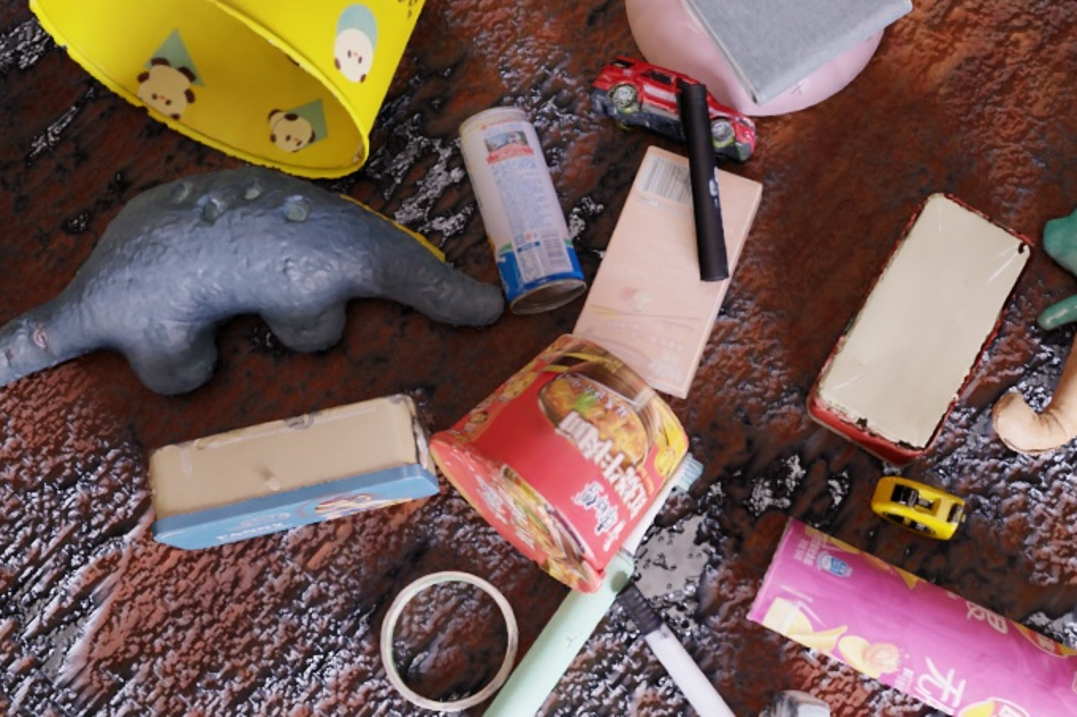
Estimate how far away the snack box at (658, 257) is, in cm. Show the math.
Opposite edges: (731, 172), (649, 385)
True span across the line of sight ~ 15.5 cm
Span in the image = sqrt((731 - 649)**2 + (385 - 172)**2) = 228 px
Focal length ~ 1450 px
Distance from the camera = focal length * true span / span in the image = 1450 * 15.5 / 228 = 98.6 cm
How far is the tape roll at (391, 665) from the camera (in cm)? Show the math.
Opposite edges: (449, 570), (449, 713)
True span across the line of sight ~ 9.0 cm
Span in the image = 713 - 570 = 143 px
Distance from the camera = focal length * true span / span in the image = 1450 * 9.0 / 143 = 91.3 cm
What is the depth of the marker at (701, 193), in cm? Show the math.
Opposite edges: (691, 81), (714, 281)
True span across the line of sight ~ 13.4 cm
Span in the image = sqrt((714 - 691)**2 + (281 - 81)**2) = 201 px
Distance from the camera = focal length * true span / span in the image = 1450 * 13.4 / 201 = 96.7 cm
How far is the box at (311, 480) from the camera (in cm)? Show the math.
Opposite edges: (152, 504), (427, 442)
True span across the line of sight ~ 17.7 cm
Span in the image = sqrt((427 - 152)**2 + (504 - 442)**2) = 282 px
Distance from the camera = focal length * true span / span in the image = 1450 * 17.7 / 282 = 91.0 cm
